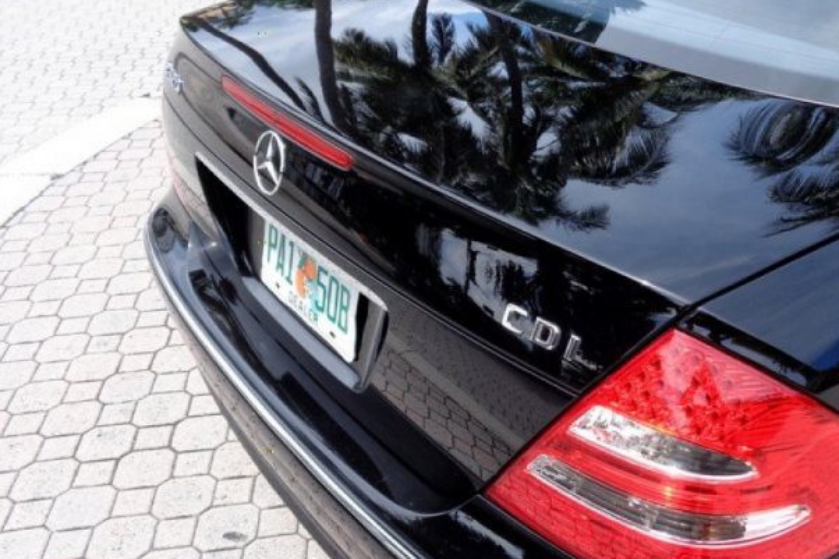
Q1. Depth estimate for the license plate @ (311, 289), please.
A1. 1.84 m

